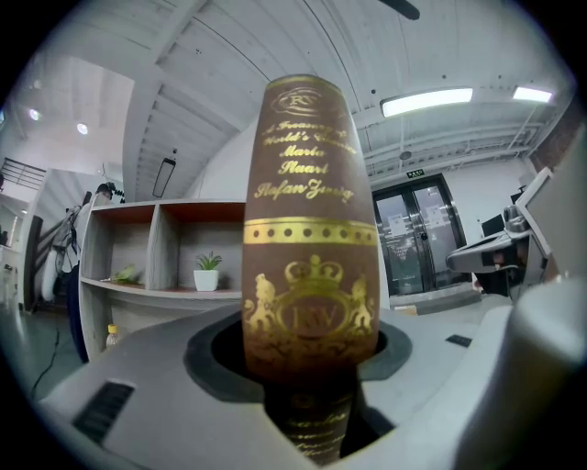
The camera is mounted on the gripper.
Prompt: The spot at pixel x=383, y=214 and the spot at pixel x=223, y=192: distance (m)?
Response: 3.01

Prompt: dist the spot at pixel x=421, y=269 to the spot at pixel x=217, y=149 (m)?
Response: 4.23

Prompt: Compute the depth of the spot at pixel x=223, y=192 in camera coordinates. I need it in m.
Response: 1.26

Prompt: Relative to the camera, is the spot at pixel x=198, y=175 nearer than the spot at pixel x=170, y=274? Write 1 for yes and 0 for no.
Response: 0

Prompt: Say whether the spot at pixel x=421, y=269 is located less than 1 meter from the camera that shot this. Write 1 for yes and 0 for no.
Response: 0

